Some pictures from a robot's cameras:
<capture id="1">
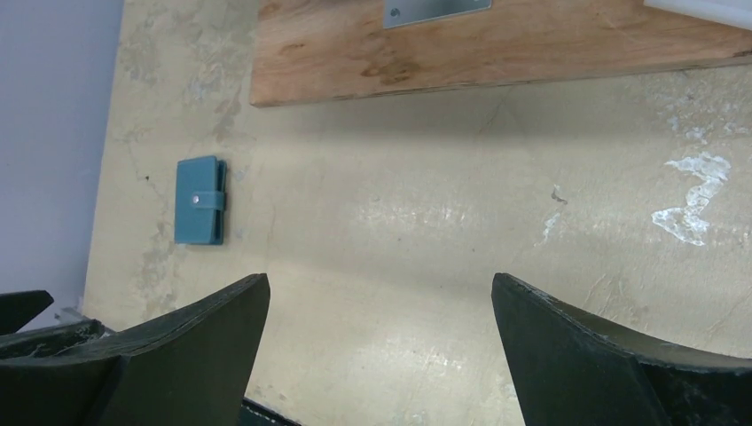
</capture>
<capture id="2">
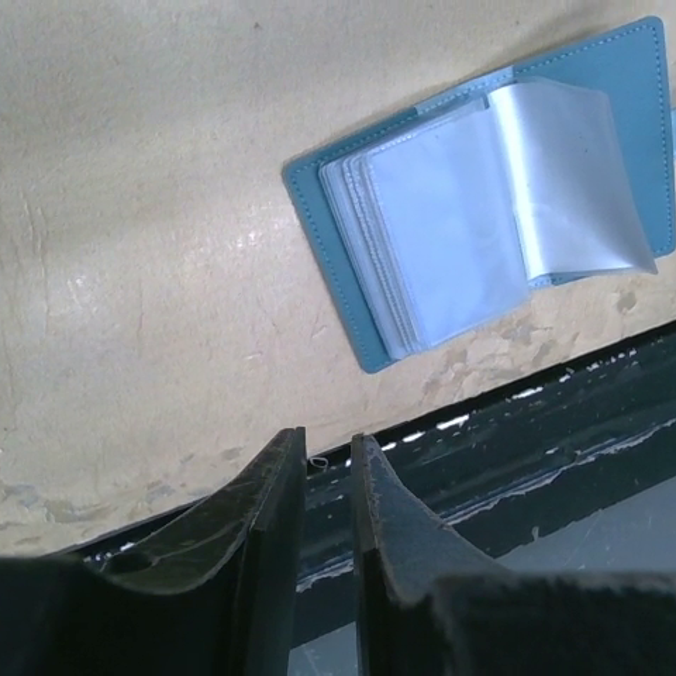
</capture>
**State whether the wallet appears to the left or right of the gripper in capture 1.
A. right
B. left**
B.

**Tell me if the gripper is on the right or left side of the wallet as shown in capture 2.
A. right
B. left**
B.

